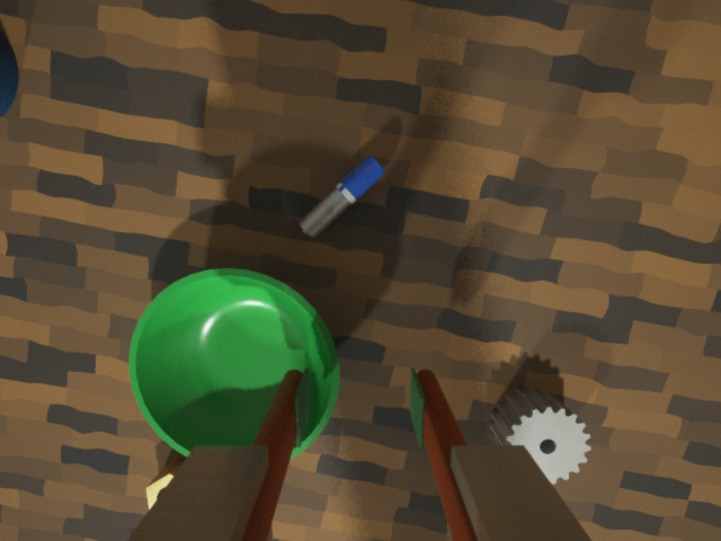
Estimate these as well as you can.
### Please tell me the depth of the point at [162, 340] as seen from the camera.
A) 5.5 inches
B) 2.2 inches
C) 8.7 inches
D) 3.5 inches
A

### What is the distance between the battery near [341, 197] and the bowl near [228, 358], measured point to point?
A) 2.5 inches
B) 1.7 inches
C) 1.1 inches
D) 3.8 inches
D

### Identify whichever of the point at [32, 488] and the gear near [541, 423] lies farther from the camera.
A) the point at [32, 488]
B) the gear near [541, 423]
A

